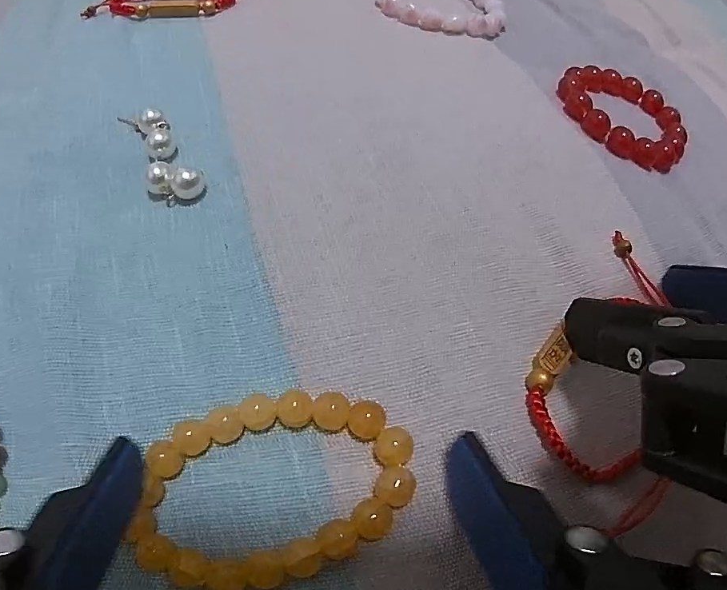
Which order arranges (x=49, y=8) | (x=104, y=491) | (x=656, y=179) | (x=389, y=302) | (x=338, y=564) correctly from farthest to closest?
1. (x=49, y=8)
2. (x=656, y=179)
3. (x=389, y=302)
4. (x=338, y=564)
5. (x=104, y=491)

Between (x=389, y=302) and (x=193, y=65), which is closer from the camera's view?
(x=389, y=302)

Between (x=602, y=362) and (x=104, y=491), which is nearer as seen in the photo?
(x=104, y=491)

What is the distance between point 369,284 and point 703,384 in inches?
3.90

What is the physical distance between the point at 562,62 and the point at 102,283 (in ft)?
0.821

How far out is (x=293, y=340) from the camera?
0.138 metres

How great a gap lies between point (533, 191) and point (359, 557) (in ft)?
0.461

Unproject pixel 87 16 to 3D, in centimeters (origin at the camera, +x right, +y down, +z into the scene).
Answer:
(-16.0, -17.4, 22.9)

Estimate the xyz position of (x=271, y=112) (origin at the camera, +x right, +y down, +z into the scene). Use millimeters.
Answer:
(-35, -74, 185)

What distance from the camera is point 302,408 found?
0.417ft

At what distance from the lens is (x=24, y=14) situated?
24.8 centimetres

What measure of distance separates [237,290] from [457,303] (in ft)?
0.219

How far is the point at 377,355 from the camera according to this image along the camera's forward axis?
0.138 m

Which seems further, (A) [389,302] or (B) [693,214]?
(B) [693,214]

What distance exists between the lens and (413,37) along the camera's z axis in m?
0.227

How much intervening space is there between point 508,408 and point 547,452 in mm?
17

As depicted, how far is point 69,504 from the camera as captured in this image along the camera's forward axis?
2.95 inches

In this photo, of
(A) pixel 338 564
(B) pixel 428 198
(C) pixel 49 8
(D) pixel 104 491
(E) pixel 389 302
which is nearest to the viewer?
(D) pixel 104 491

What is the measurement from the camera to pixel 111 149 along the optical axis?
16.9 cm

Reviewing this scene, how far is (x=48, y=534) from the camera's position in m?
0.066

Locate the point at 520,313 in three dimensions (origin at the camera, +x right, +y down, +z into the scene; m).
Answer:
(0.050, 0.005, 0.150)

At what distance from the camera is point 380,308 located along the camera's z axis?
14.5 cm

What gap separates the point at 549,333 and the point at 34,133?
22.0 centimetres
